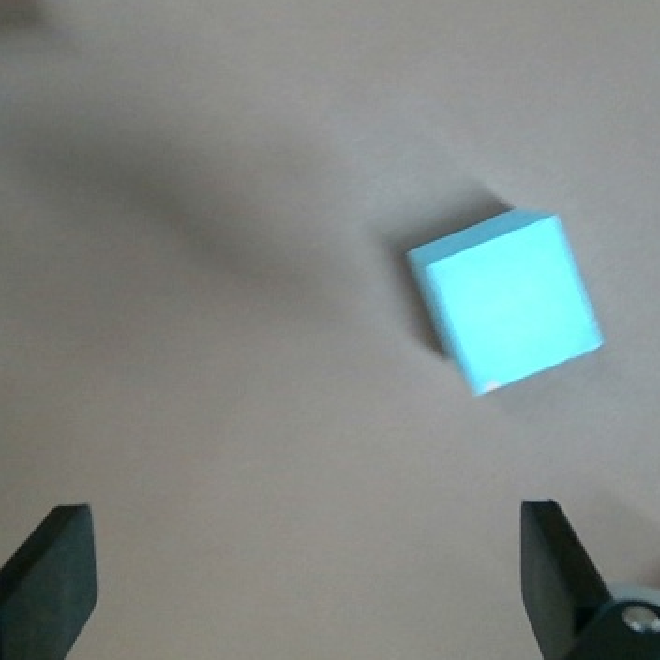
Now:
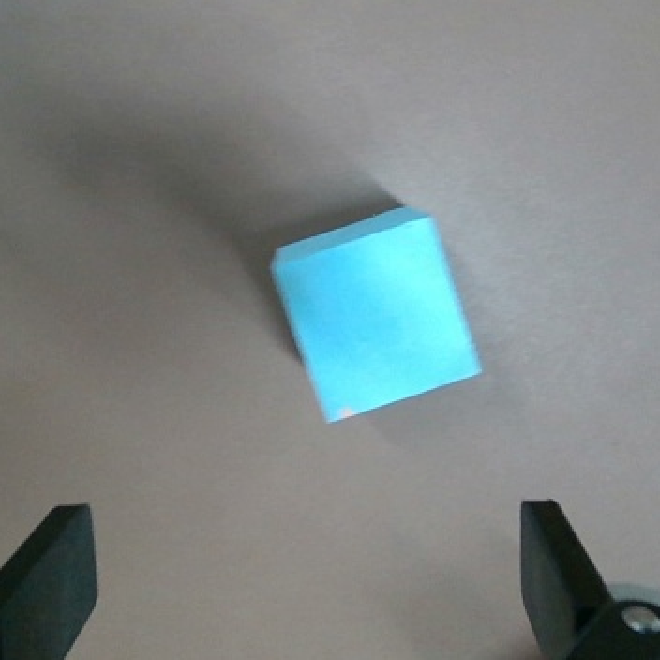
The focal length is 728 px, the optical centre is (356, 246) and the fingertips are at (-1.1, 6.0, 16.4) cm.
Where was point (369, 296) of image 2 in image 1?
[506, 285]
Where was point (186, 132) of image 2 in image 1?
[328, 156]
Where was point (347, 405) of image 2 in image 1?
[493, 379]
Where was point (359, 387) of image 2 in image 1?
[502, 362]
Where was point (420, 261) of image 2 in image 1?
[549, 254]
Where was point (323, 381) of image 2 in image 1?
[471, 359]
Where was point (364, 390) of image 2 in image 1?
[508, 365]
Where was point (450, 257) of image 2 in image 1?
[573, 250]
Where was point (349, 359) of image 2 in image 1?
[493, 339]
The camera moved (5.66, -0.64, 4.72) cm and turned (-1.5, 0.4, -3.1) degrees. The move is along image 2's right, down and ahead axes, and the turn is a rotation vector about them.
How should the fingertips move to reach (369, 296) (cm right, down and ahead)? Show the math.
Match in image 1: (506, 285)
Lens distortion: small
With the camera's turn undone = (506, 285) rotated by (1.5, -0.4, 3.1) degrees = (499, 274)
Disparity in x = 499 - 369 = 130 px
Pixels from centre = 499 - 356 = 143 px
Depth = (focal length * move right - pixels from centre * move ahead) / disparity = (728 * 5.66 - 143 * 4.72) / 130 = (4120.48 - 674.96) / 130 = 3445.52 / 130 = 26.5 cm
Right of the camera = (x - centre x) * depth / focal length = (369 - 356) * 26.5 / 728 = 0.5 cm
Down from the camera = (y - centre y) * depth / focal length = (296 - 246) * 26.5 / 728 = 1.8 cm
Offset = (right, down, depth) - fingertips = (0.5, 1.8, 26.5) - (-1.1, 6.0, 16.4) = (1.6, -4.2, 10.1) cm
Between the fingers? no
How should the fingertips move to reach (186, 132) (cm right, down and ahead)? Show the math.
Match in image 1: (328, 156)
Lens distortion: small
With the camera's turn undone = (328, 156) rotated by (1.5, -0.4, 3.1) degrees = (328, 135)
Disparity in x = 328 - 186 = 142 px
Pixels from centre = 328 - 356 = -28 px
Depth = (focal length * move right - pixels from centre * move ahead) / disparity = (728 * 5.66 - (-28) * 4.72) / 142 = (4120.48 - (-132.16)) / 142 = 4252.64 / 142 = 29.9 cm
Right of the camera = (x - centre x) * depth / focal length = (186 - 356) * 29.9 / 728 = -7.0 cm
Down from the camera = (y - centre y) * depth / focal length = (132 - 246) * 29.9 / 728 = -4.7 cm
Offset = (right, down, depth) - fingertips = (-7.0, -4.7, 29.9) - (-1.1, 6.0, 16.4) = (-5.9, -10.7, 13.5) cm
Between the fingers? no
